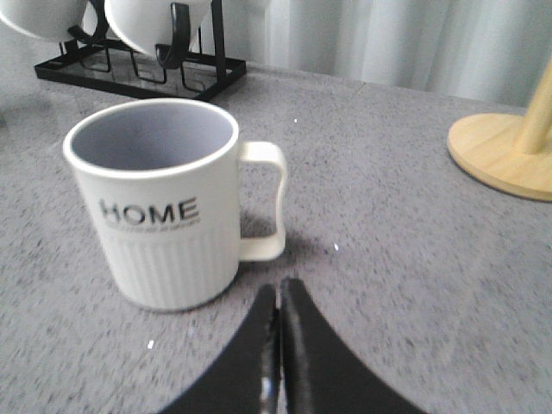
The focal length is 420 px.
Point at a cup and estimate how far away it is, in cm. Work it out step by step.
Location: (153, 163)
Endpoints: (151, 99), (226, 285)
Apparent size = sqrt((226 - 151)^2 + (285 - 99)^2) = 201 px
Actual size: about 11.3 cm
Depth = focal length * actual size / apparent size = 420 * 11.3 / 201 = 23.6 cm
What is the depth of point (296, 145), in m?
0.399
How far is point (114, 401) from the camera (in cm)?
20.0
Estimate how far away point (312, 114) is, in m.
0.452
